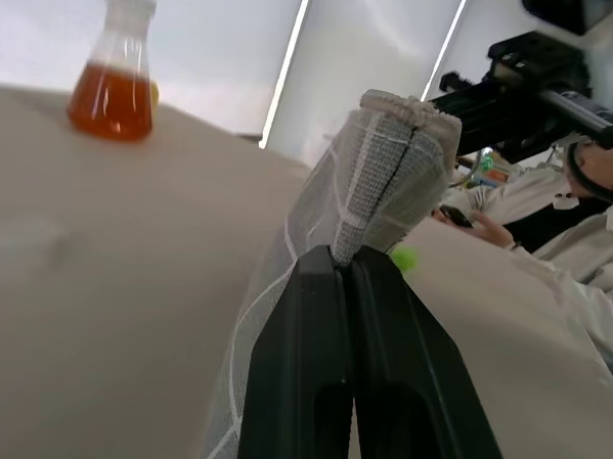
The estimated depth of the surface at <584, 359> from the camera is 0.35 meters.
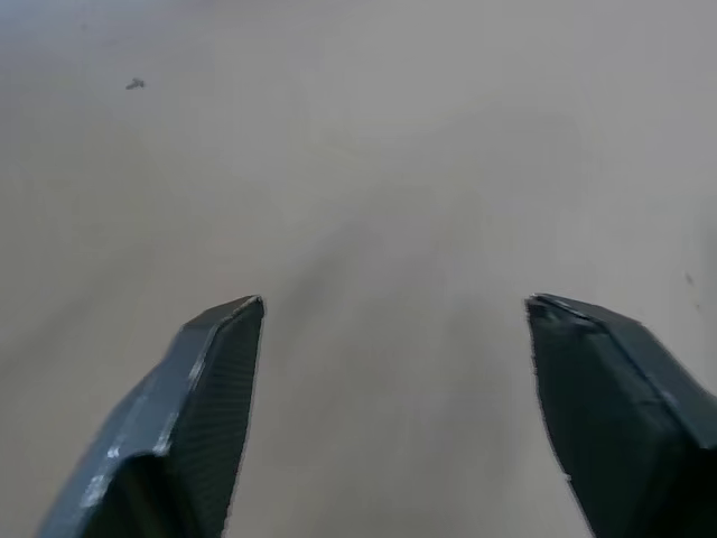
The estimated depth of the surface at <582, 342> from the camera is 0.08 meters.
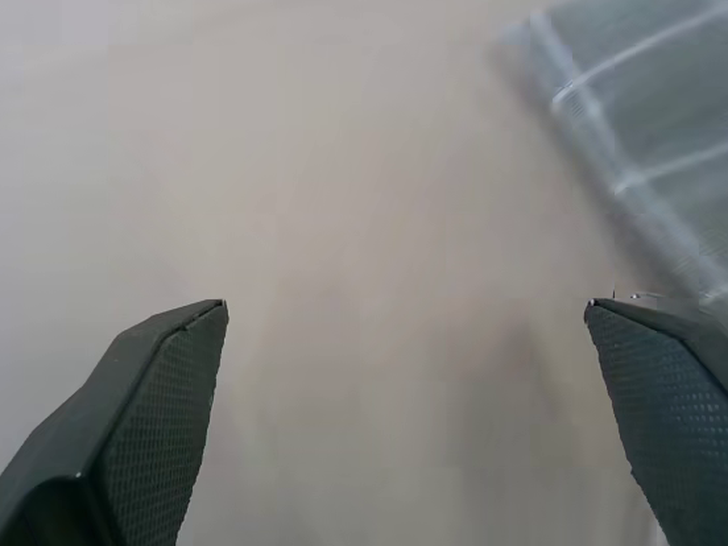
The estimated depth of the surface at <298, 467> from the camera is 0.11 meters.
